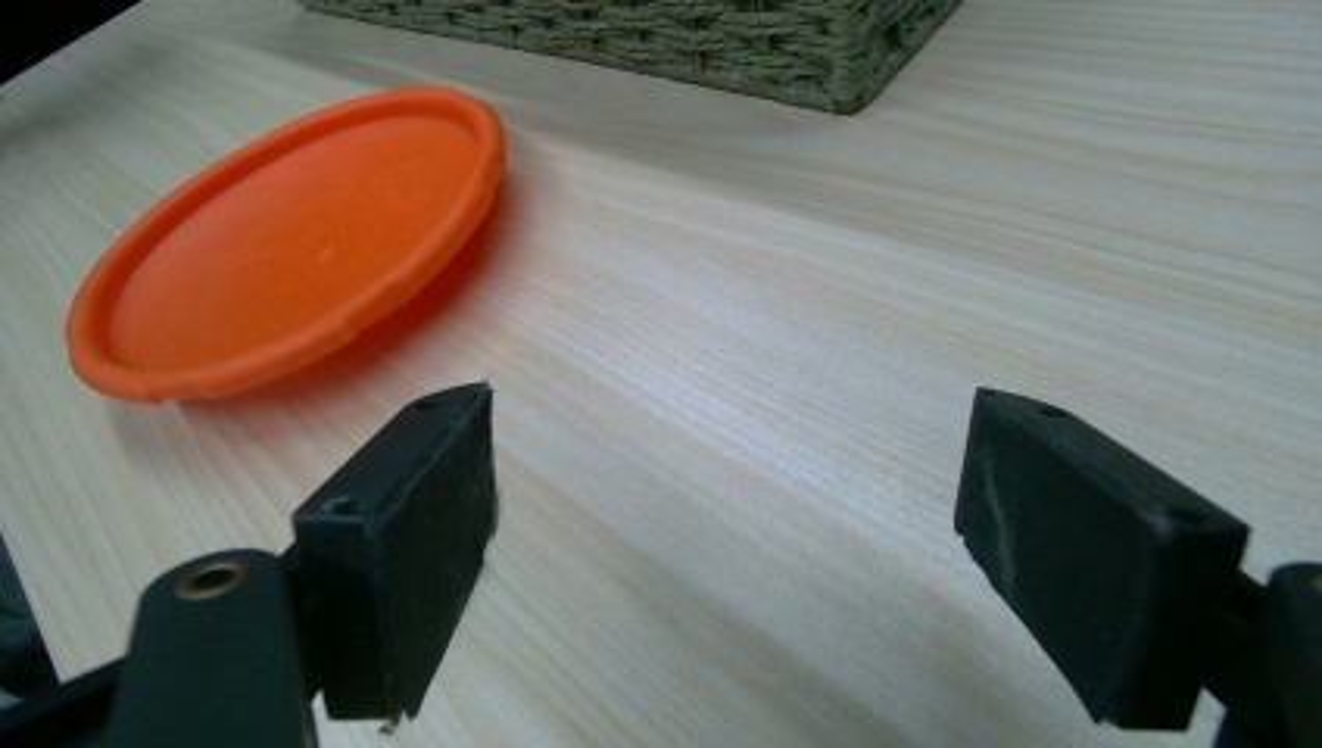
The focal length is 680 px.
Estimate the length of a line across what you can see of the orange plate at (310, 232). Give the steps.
Actual size ≈ 14.3 cm
Edges: (73, 366), (500, 133)
Size in pixels = √((500 - 73)² + (366 - 133)²) = 486 px
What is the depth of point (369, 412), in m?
0.188
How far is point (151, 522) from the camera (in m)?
0.187
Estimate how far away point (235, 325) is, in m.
0.213
